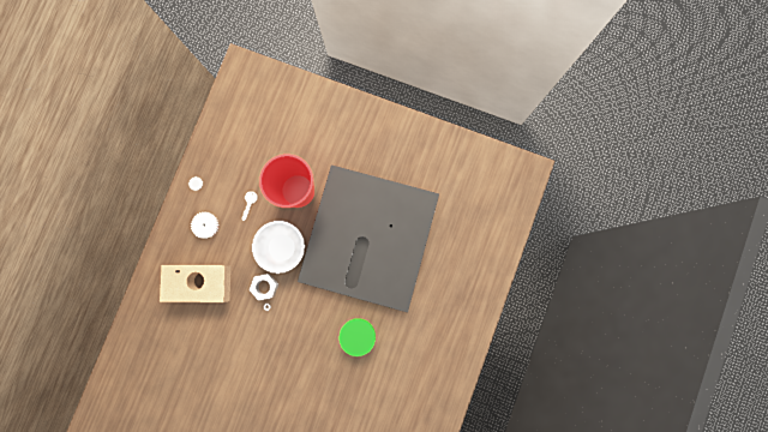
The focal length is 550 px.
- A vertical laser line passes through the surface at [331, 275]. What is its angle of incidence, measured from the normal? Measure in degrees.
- 0°
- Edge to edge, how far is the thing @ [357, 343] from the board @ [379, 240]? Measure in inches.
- 1.2 in
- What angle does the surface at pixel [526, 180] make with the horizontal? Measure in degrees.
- 0°
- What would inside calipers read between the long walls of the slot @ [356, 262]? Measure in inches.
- 0.9 in
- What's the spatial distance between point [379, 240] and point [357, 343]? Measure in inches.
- 6.8 in
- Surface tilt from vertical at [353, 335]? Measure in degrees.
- 90°
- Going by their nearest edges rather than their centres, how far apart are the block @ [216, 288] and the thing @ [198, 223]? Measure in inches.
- 1.8 in
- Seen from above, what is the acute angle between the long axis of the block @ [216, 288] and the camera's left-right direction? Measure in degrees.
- 0°
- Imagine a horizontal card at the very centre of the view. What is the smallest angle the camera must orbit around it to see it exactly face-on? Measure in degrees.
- 6°
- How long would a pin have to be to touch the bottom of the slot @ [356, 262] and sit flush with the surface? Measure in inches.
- 0.4 in
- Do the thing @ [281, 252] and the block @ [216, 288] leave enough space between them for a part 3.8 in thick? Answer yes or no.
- No
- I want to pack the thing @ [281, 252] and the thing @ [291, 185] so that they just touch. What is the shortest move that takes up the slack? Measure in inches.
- 1.0 in
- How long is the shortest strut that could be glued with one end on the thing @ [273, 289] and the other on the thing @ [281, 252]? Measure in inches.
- 0.3 in
